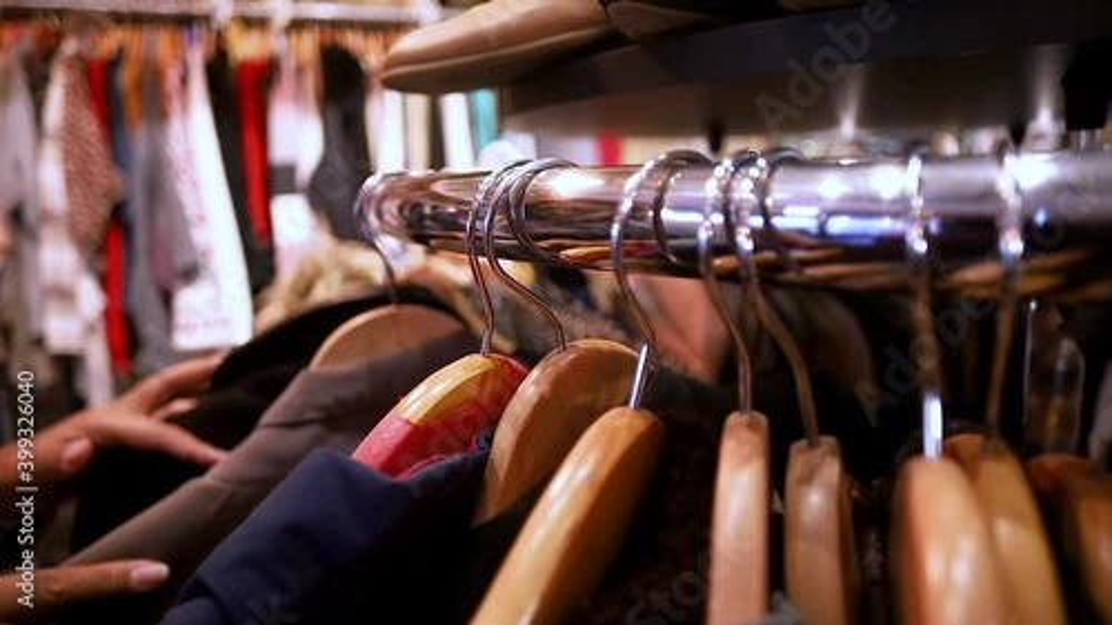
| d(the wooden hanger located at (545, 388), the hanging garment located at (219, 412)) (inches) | 12.6 |
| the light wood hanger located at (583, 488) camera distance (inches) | 20.6 |
